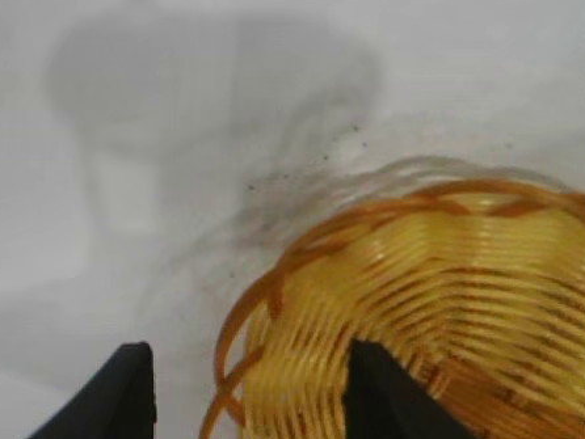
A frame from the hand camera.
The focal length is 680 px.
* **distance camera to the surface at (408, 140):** 17.7 cm
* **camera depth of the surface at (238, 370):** 18.4 cm
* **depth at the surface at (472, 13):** 17.4 cm
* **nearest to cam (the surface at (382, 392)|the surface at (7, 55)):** the surface at (382, 392)
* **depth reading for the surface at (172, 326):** 18.4 cm
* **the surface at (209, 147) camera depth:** 17.9 cm
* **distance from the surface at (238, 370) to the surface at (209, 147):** 6.1 cm
